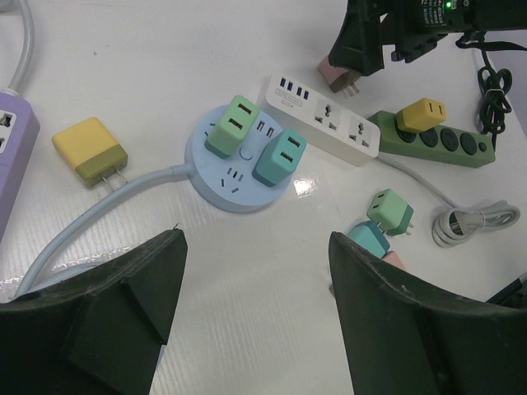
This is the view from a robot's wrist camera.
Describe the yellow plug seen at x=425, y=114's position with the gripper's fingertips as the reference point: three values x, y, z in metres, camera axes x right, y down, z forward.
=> 0.195, -0.119, 0.235
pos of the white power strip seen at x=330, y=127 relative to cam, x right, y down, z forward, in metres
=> 0.075, -0.086, 0.379
